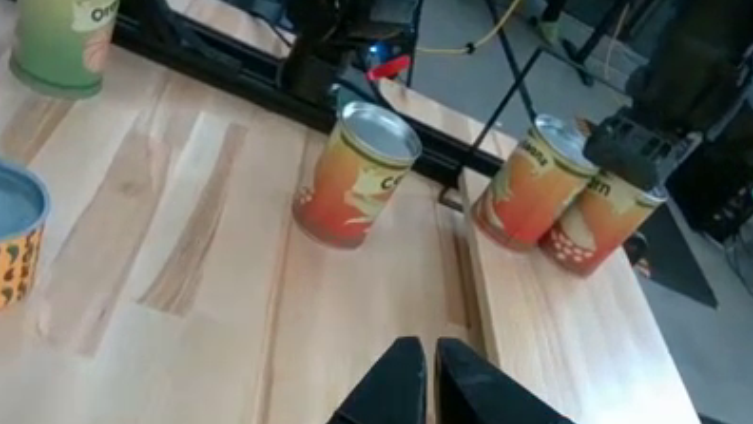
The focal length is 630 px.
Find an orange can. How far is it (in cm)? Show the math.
Pixel: (540, 181)
Edges: (496, 241), (575, 131)
Apparent size = √((575 - 496)² + (241 - 131)²) = 135 px
Physical size ≈ 11.1 cm
Depth = focal length · physical size / apparent size = 630 · 11.1 / 135 = 51.8 cm
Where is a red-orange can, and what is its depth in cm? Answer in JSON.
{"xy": [611, 206], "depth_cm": 51.3}
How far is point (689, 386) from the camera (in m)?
2.139
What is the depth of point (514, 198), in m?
0.515
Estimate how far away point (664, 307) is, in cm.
246.8
